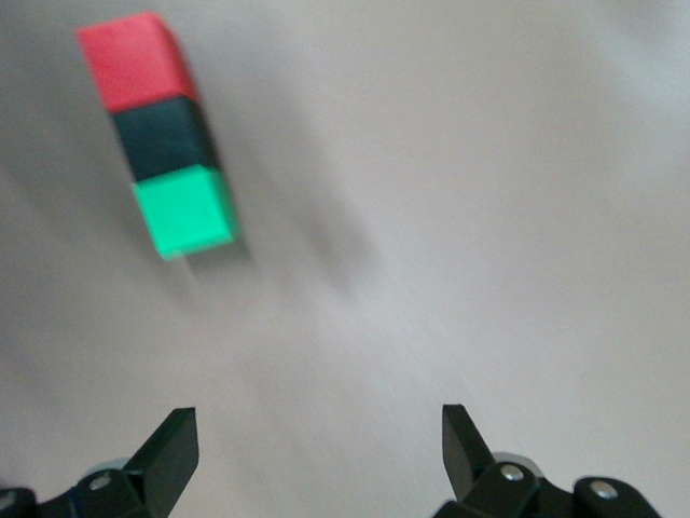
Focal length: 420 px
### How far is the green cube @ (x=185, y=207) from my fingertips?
approximately 4.3 in

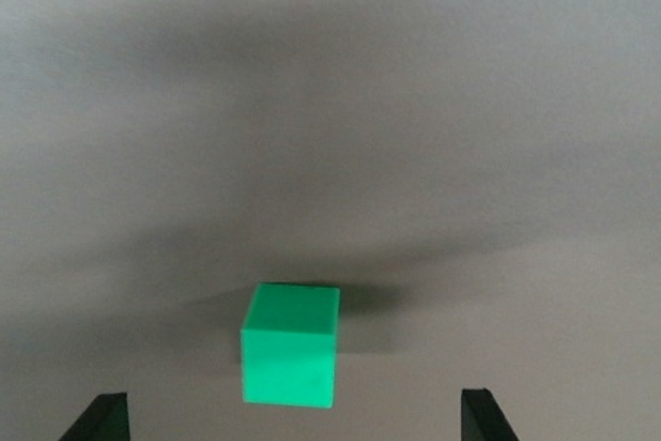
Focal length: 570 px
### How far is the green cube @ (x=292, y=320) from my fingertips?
approximately 2.3 in

